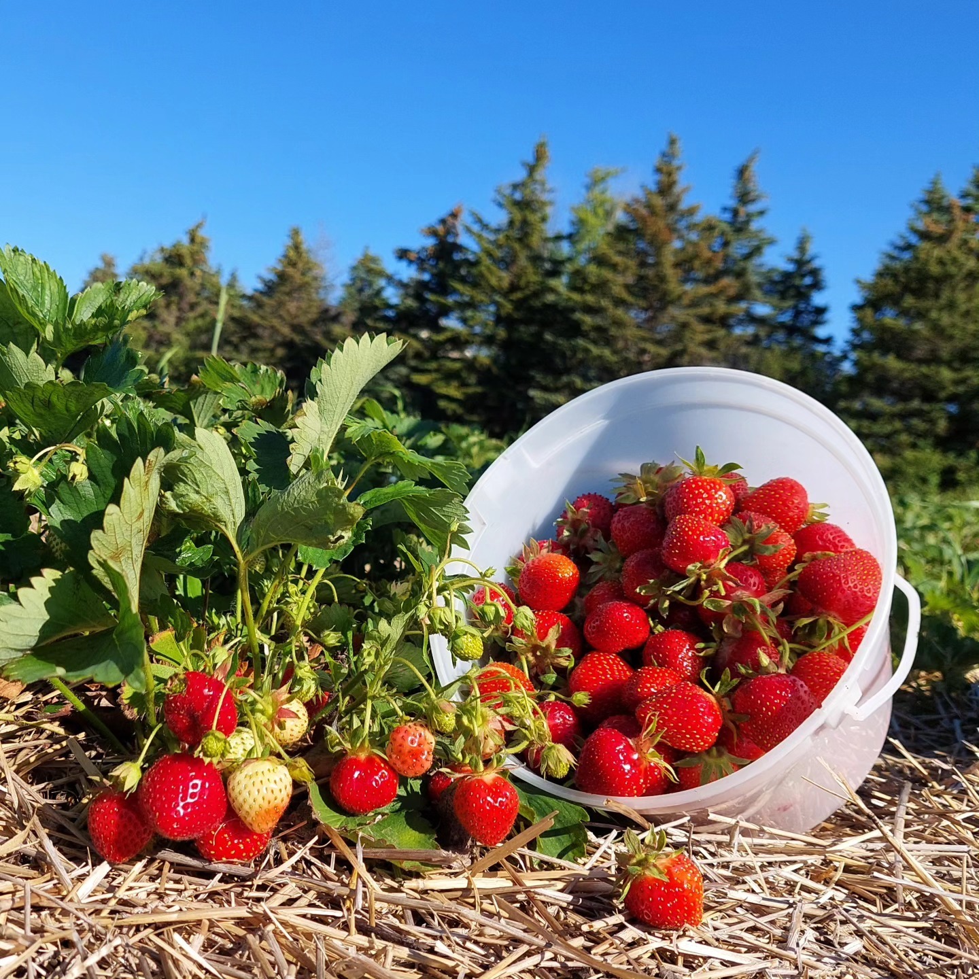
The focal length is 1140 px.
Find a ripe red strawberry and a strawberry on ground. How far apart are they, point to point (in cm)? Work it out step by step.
Ripe red strawberry: at (620, 765), depth ≈ 46.0 cm
Strawberry on ground: at (663, 886), depth ≈ 40.8 cm
Offset across the image ≈ 3.2 cm
Depth offset = 46.0 − 40.8 = 5.2 cm
Total distance = √(offset across the image² + depth offset²) = √(3.2² + 5.2²) = 6.1 cm
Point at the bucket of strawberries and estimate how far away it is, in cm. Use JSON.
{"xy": [687, 599], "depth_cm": 53.2}
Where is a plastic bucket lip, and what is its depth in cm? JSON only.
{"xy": [870, 493], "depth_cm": 52.3}
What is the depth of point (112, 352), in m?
0.455
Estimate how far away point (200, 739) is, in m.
0.392
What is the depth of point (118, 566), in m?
0.374
